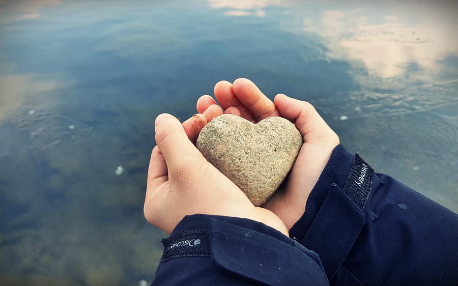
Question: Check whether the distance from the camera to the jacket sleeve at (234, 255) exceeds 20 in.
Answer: no

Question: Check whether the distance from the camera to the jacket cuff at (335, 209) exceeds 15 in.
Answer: no

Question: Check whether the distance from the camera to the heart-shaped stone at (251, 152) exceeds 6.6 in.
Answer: yes

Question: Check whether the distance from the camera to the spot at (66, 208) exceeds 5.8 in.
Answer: yes

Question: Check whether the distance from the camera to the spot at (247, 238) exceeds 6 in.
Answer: yes

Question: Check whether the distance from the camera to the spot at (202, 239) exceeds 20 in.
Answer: no

